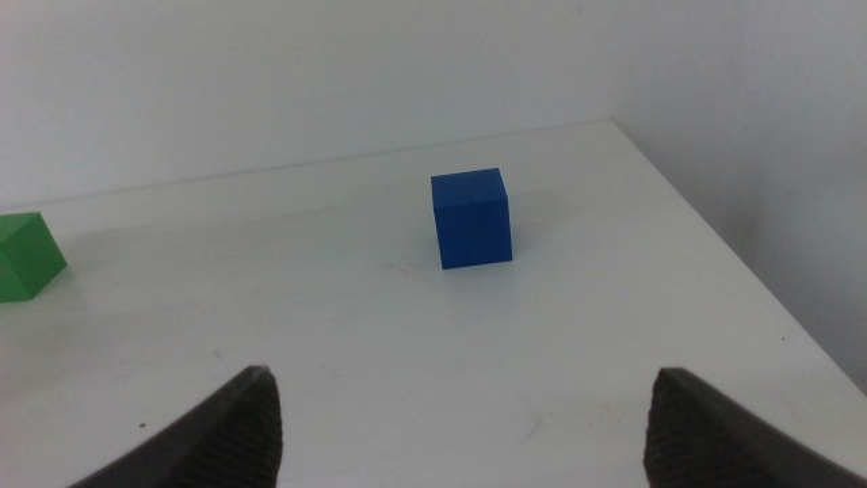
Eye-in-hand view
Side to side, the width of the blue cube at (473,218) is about 49 mm.
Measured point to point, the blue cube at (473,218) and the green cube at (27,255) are 343 mm apart.
